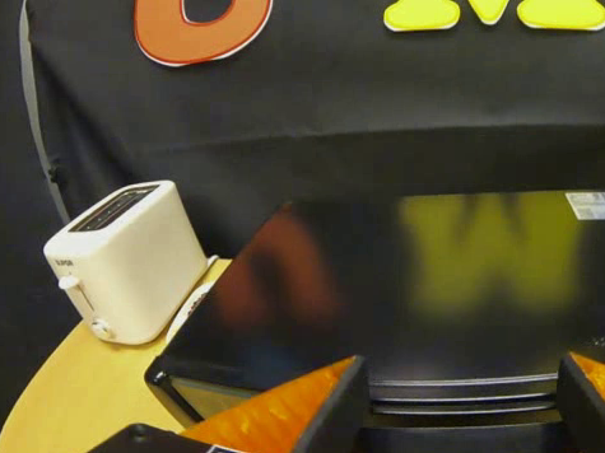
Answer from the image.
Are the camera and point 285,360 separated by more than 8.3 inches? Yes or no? No.
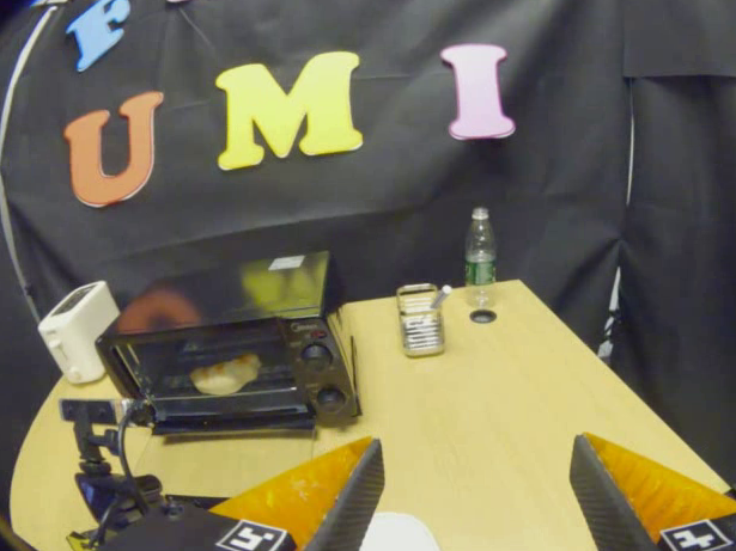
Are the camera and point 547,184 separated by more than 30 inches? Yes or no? Yes.
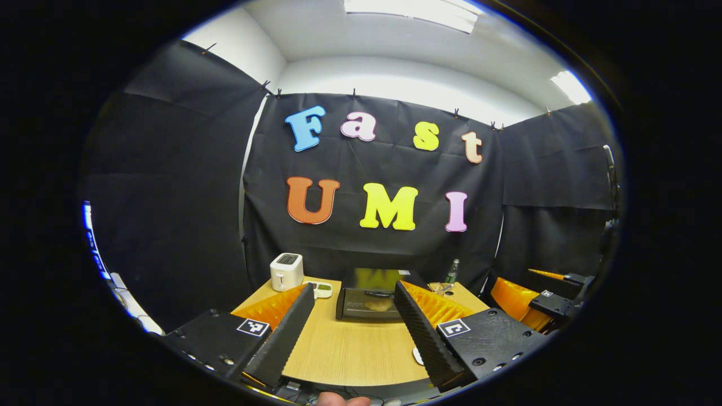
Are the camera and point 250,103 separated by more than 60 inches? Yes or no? No.
